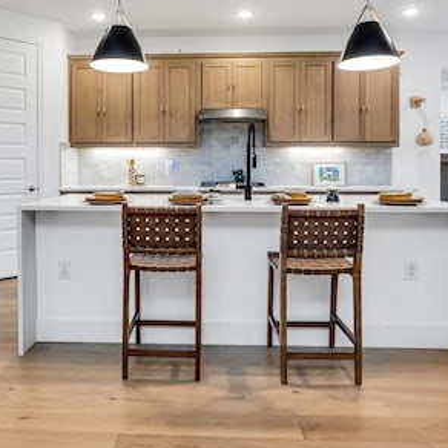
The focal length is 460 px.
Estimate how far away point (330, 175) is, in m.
5.246
